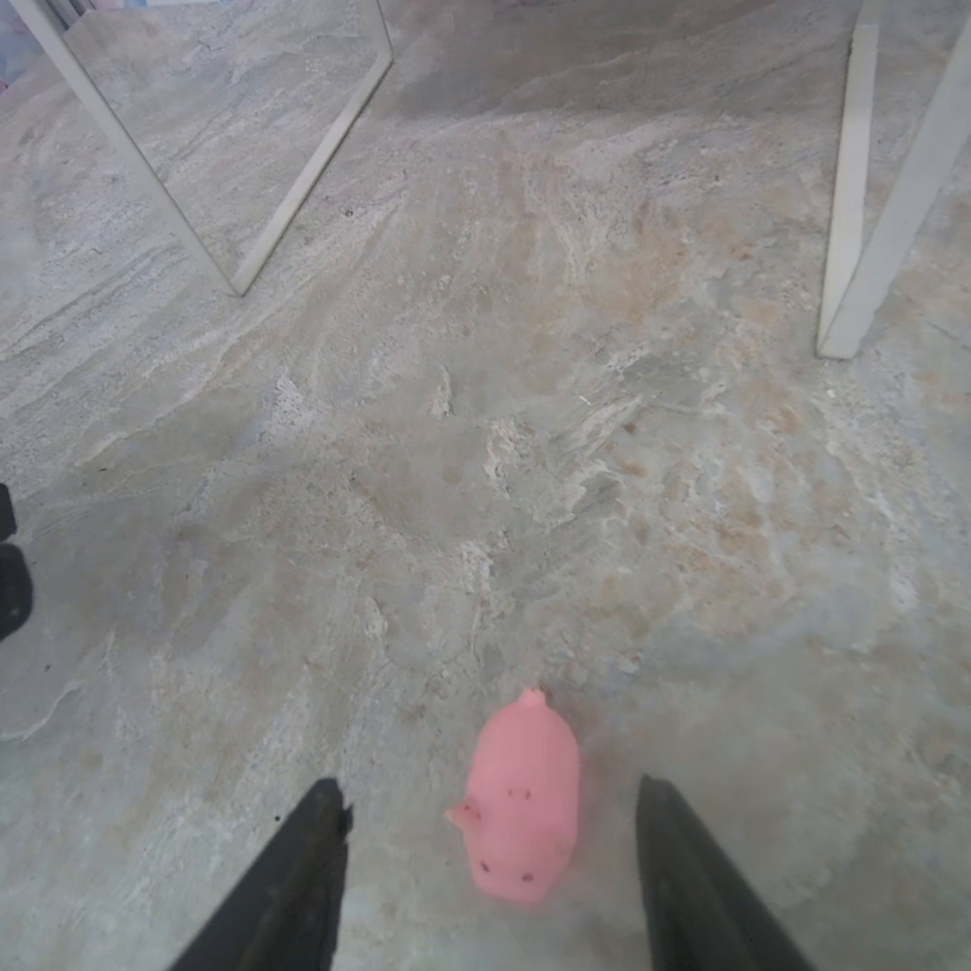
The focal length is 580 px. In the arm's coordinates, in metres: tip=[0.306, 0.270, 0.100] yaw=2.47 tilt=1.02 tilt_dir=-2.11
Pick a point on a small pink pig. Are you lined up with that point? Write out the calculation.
Small pink pig: at (514, 817)
Spot straight below the gripper: (552, 830)
Gap right in the image ≈ -0.010 m
Gap up in the image ≈ 0.003 m
Image right, in the arm's axes = (cos(yaw), sin(yaw)) = (cos(2.47), sin(2.47)) = (-0.783, 0.622)
Image up, in the arm's axes = (-sin(yaw), cos(yaw)) = (-0.622, -0.783)
Move = gap right * image right + gap up * image up = -0.010 * (-0.783, 0.622) + 0.003 * (-0.622, -0.783) = (0.006, -0.009) m
Target = tip + move = (0.306, 0.270) + (0.006, -0.009) = (0.312, 0.261) m
Distance to move = sqrt(0.006^2 + (-0.009)^2) = 0.011 m
Lined up (within 0.02 m)? 0.011 < 0.02, so yes
